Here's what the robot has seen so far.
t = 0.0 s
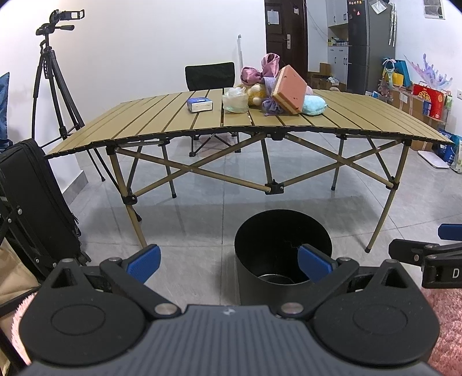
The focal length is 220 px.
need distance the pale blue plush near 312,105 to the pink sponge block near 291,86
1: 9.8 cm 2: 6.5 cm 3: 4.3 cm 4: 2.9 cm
2
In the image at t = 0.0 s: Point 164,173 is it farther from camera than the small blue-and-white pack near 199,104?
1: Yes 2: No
1
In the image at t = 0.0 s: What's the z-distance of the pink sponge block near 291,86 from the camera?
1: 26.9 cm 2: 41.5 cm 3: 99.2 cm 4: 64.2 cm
2
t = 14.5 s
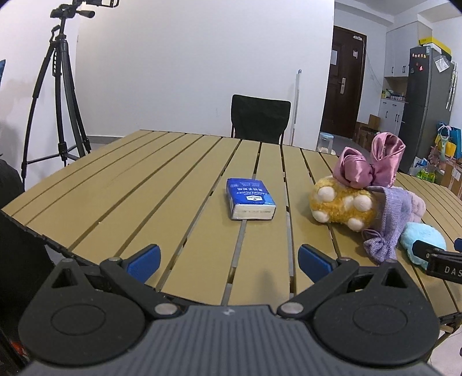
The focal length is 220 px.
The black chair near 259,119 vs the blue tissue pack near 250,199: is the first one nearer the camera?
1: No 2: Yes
1
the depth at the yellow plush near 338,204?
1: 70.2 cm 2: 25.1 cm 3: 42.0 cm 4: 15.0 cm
2
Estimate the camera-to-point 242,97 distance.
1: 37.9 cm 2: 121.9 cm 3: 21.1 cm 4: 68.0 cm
2
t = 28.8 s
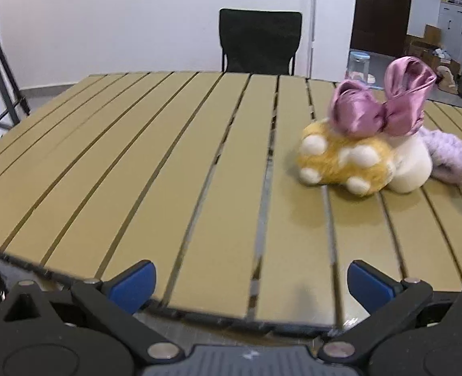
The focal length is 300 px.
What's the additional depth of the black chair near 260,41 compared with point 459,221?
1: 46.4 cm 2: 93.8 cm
2
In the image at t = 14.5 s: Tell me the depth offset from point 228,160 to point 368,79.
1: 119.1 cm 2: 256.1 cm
2
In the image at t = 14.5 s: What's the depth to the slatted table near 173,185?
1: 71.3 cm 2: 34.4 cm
2
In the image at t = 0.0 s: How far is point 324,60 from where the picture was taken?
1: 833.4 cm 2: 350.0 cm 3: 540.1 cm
2
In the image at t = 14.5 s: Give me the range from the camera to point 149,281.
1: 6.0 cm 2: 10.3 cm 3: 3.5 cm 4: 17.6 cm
4
